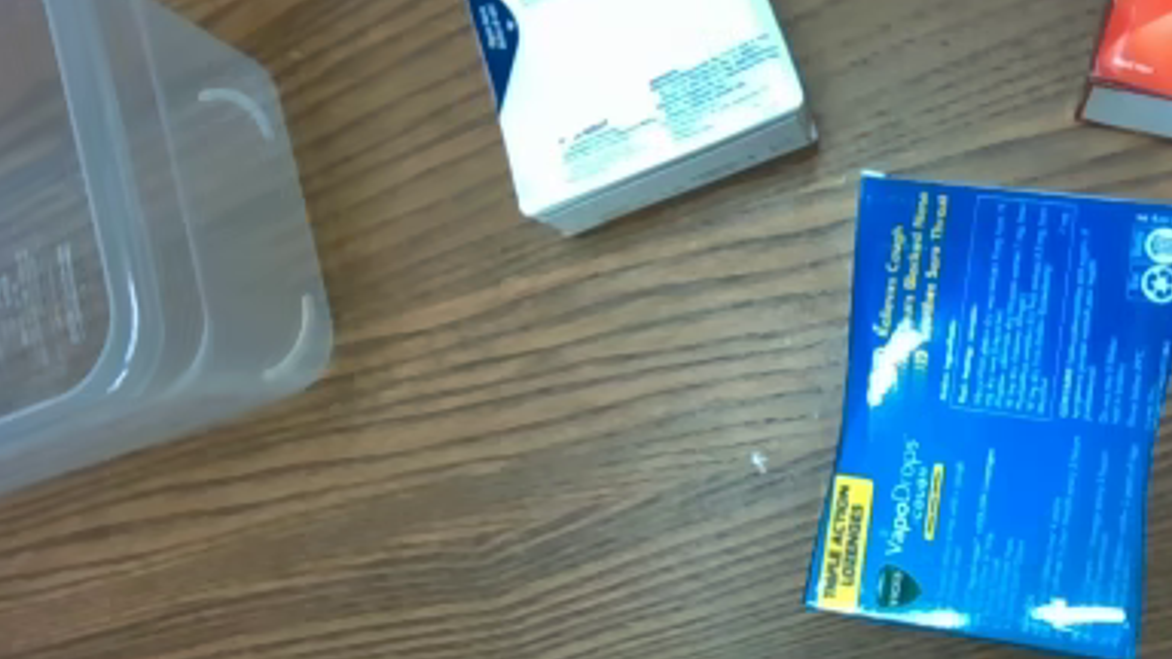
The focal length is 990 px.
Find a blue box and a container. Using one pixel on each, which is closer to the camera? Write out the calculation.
Blue box: pixel (1017, 285), depth ~ 24.0 cm
Container: pixel (19, 279), depth ~ 34.2 cm
Comparison: 24.0 < 34.2
Answer: blue box
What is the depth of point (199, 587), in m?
0.32
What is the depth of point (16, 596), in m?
0.34
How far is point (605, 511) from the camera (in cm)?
29.3
